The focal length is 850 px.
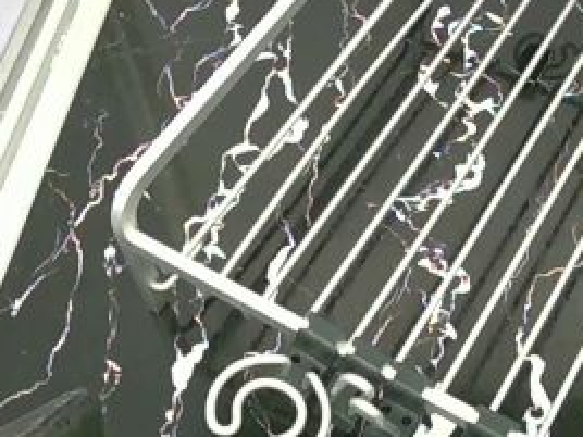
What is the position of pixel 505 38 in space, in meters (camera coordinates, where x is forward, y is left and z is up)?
(0.544, -0.137, 0.114)

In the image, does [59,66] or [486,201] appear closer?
[486,201]

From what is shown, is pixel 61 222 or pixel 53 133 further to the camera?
pixel 53 133

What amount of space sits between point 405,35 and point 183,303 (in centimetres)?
22.9

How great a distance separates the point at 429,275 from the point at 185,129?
150 millimetres

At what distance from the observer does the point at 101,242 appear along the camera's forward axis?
48.2 cm

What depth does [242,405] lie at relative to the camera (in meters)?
0.418

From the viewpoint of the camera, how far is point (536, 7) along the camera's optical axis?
21.98 inches

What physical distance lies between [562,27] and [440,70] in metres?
0.088

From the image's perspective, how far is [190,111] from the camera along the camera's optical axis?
0.403m

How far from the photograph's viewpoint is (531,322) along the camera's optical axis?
0.430 metres

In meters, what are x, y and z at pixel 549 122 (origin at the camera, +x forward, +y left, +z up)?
(0.504, -0.154, 0.057)

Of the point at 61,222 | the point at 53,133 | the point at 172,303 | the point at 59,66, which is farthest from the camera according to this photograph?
the point at 59,66

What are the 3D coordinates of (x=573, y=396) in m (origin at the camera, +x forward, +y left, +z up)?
(0.404, -0.140, -0.088)

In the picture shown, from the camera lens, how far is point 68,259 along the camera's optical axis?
478 mm

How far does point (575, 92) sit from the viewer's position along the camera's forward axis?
516 millimetres

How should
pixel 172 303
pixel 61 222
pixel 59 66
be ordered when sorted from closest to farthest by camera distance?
pixel 172 303
pixel 61 222
pixel 59 66

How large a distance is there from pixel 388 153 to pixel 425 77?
62 millimetres

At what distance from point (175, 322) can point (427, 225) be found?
5.74 inches

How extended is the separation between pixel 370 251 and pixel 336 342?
0.390 feet

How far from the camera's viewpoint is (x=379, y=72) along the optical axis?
53.8cm

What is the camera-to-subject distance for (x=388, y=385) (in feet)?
1.129
